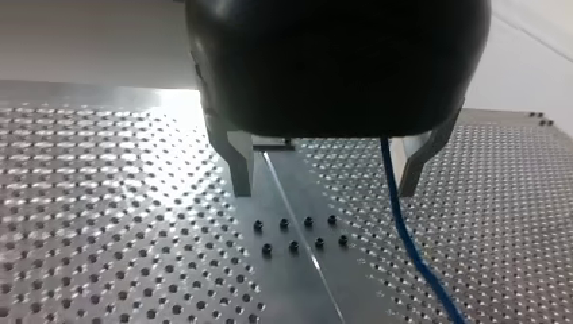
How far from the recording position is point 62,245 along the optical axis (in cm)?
35.2

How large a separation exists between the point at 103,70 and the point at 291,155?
1494 mm

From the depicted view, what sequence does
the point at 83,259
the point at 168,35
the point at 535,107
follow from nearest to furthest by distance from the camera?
1. the point at 83,259
2. the point at 535,107
3. the point at 168,35

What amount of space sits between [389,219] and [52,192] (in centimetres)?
36.3

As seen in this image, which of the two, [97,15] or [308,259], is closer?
[308,259]

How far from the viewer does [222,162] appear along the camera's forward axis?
19.16 inches

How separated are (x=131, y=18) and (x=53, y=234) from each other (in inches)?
83.66

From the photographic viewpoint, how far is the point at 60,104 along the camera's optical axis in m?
0.478

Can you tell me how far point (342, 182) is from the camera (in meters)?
0.525

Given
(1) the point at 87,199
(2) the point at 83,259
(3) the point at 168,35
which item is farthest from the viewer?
(3) the point at 168,35

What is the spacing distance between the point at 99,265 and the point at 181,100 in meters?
0.275

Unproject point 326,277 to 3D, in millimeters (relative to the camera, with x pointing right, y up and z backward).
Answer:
(35, -101, -404)

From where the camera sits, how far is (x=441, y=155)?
0.653 metres

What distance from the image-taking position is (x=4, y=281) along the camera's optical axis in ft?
1.020

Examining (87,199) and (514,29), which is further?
(514,29)

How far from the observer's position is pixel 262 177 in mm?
487

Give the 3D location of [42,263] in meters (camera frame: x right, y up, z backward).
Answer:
(-0.200, -0.072, -0.332)

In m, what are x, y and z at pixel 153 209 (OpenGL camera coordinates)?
(-0.135, -0.035, -0.404)

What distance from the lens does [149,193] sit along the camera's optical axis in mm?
417

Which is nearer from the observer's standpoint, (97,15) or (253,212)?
(253,212)

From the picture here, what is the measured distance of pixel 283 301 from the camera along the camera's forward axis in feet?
1.212

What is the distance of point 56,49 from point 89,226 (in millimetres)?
1715

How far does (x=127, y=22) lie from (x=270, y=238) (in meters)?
2.087
